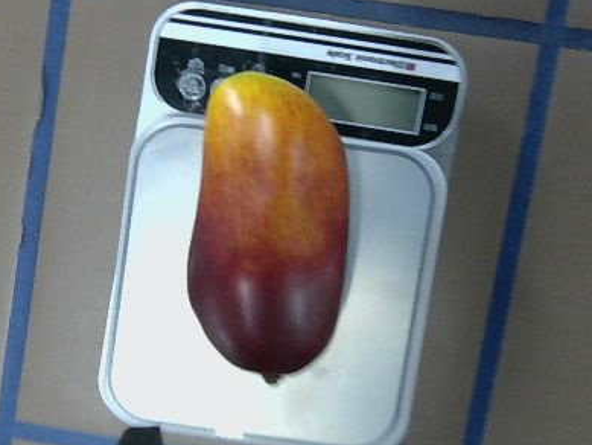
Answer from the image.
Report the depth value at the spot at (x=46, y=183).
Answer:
The range from the camera to the spot at (x=46, y=183) is 14.0 in.
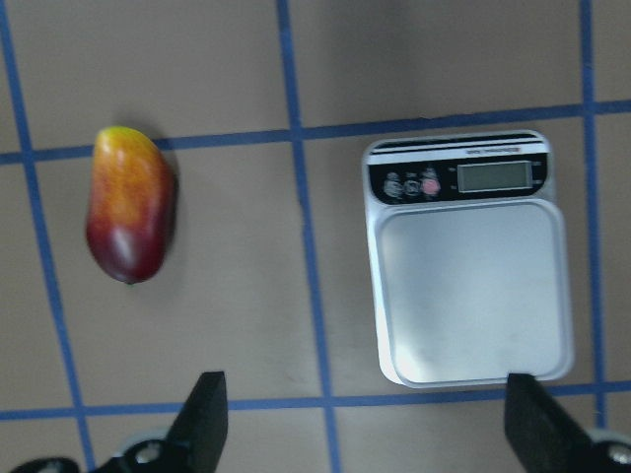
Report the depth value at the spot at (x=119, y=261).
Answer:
The range from the camera to the spot at (x=119, y=261) is 14.1 in.
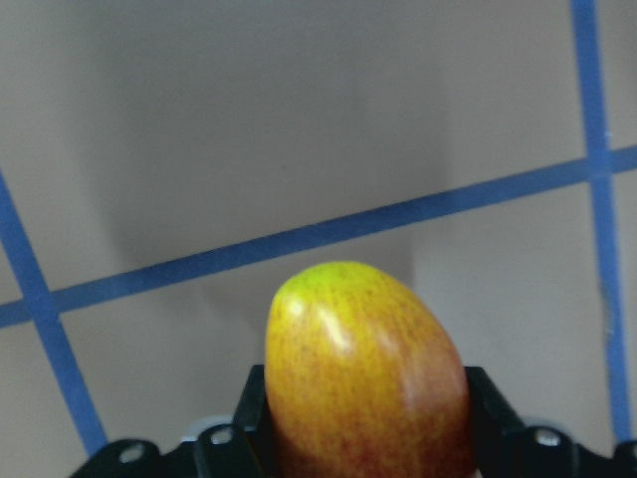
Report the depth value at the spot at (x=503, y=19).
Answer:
The range from the camera to the spot at (x=503, y=19) is 7.1 in.
